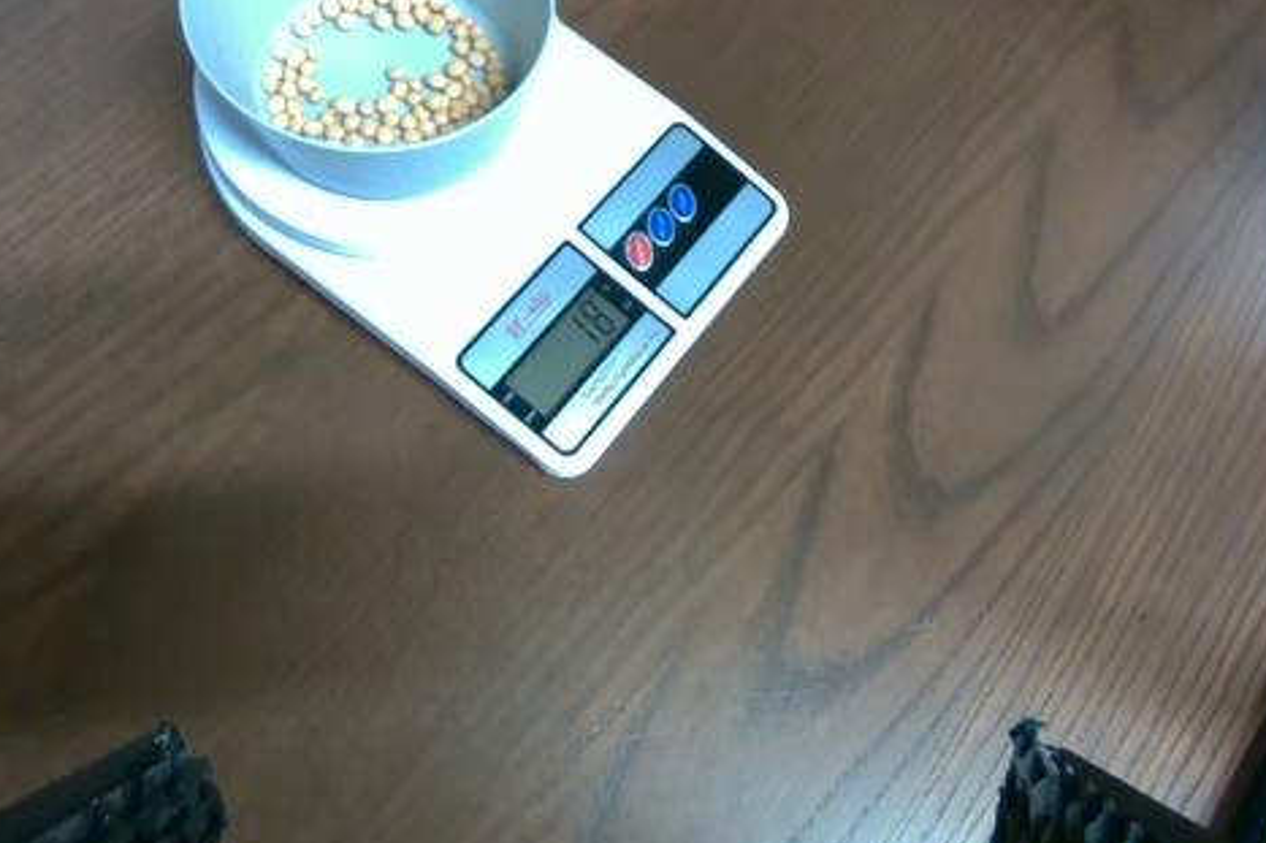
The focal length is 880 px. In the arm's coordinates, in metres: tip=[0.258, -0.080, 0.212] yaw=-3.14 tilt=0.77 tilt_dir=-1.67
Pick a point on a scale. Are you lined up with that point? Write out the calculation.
Scale: pixel (543, 277)
Spot straight below the gripper: (549, 773)
Gap right in the image ~ -0.008 m
Gap up in the image ~ 0.179 m
Image right, in the arm's axes = (cos(yaw), sin(yaw)) = (cos(-3.14), sin(-3.14)) = (-1.000, -0.002)
Image up, in the arm's axes = (-sin(yaw), cos(yaw)) = (0.002, -1.000)
Move = gap right * image right + gap up * image up = -0.008 * (-1.000, -0.002) + 0.179 * (0.002, -1.000) = (0.008, -0.179) m
New position = tip + move = (0.258, -0.080) + (0.008, -0.179) = (0.266, -0.259) m
Distance to move = sqrt(0.008**2 + (-0.179)**2) = 0.179 m
Lined up (within 0.02 m)? 0.179 >= 0.02, so no
